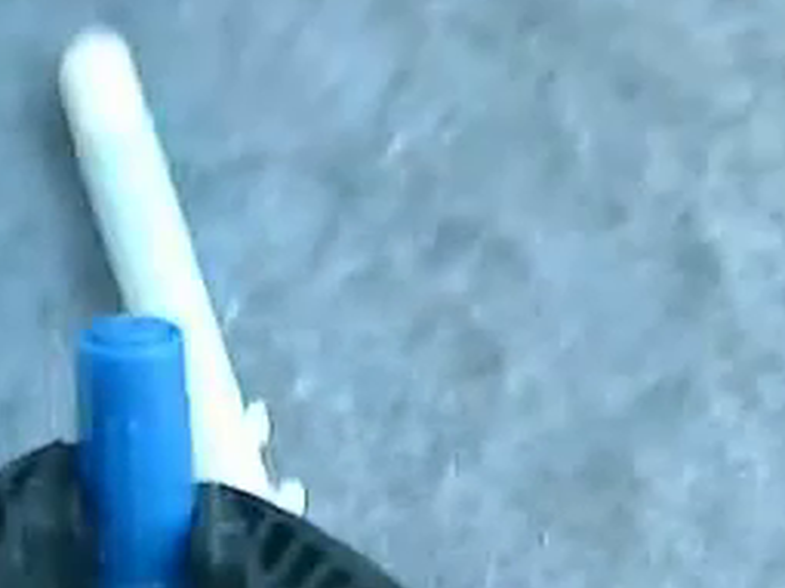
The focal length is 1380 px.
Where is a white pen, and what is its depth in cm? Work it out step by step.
Position in the image: (146, 235)
Edges: (122, 297), (200, 267)
Apparent size = √((200 - 122)² + (297 - 267)²) = 84 px
Actual size ≈ 1.2 cm
Depth = focal length · actual size / apparent size = 1380 · 1.2 / 84 = 19.7 cm
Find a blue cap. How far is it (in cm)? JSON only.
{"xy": [133, 420], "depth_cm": 12.1}
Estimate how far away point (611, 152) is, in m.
0.224
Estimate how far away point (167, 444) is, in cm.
12.2
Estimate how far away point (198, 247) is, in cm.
21.4
